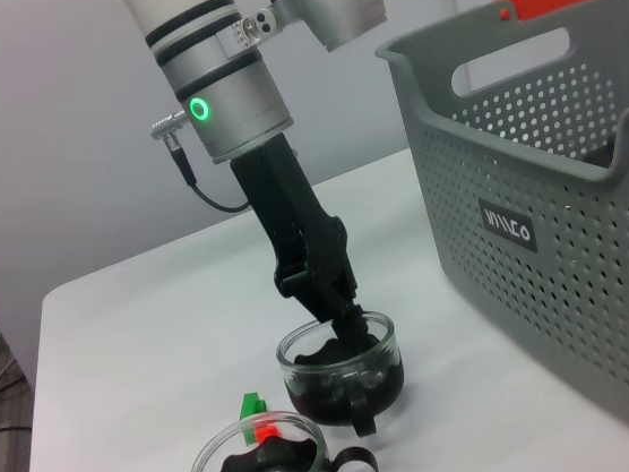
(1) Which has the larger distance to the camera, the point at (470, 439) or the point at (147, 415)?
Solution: The point at (147, 415)
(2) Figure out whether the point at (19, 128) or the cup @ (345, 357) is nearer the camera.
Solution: The cup @ (345, 357)
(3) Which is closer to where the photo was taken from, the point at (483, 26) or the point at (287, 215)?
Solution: The point at (287, 215)
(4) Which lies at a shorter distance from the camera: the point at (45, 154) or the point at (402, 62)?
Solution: The point at (402, 62)
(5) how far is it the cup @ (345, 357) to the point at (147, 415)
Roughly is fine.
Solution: Approximately 20 centimetres
